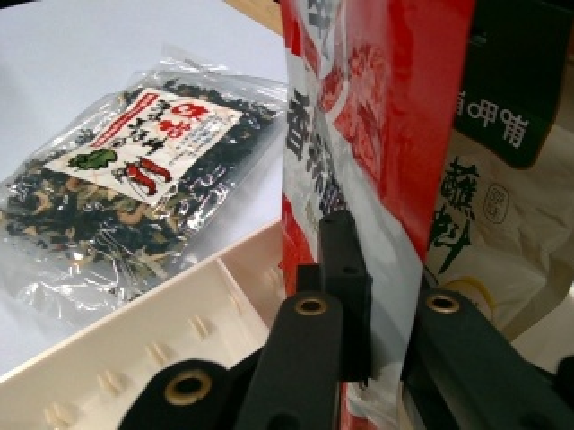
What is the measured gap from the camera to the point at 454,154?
14.3 centimetres

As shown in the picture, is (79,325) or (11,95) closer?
(79,325)

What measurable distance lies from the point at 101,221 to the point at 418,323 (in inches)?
9.50

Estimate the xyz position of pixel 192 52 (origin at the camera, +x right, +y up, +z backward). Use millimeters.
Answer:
(-103, 179, -438)

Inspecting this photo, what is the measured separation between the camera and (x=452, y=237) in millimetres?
158

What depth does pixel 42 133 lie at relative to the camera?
36.4cm

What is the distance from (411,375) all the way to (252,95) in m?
0.325

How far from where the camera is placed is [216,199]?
273 millimetres

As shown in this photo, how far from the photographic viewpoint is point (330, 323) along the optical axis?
65mm

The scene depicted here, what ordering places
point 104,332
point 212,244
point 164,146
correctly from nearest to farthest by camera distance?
1. point 104,332
2. point 212,244
3. point 164,146

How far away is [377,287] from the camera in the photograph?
0.237 ft

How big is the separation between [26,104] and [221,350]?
0.328 metres

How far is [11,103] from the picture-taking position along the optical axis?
0.396 metres

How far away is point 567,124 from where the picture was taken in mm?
100

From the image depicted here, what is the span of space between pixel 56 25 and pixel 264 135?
1.168 feet

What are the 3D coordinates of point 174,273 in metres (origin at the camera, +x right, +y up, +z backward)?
(-0.068, -0.035, -0.243)

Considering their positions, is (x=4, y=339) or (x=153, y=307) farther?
(x=4, y=339)

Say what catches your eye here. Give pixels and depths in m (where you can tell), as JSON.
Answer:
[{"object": "pouch", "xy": [370, 135]}, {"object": "seaweed bag", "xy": [108, 180], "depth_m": 0.281}, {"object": "beige packet", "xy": [531, 180], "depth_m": 0.115}]
